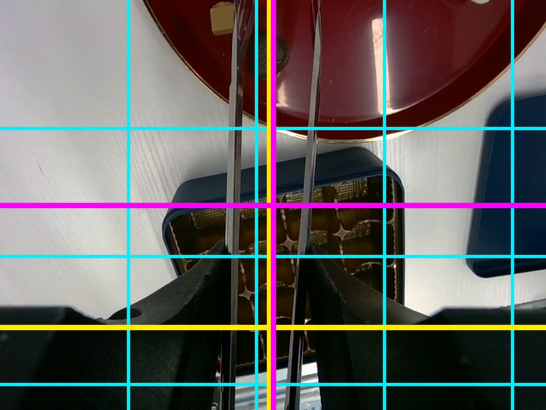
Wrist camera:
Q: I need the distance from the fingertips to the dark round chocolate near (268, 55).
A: 15.0cm.
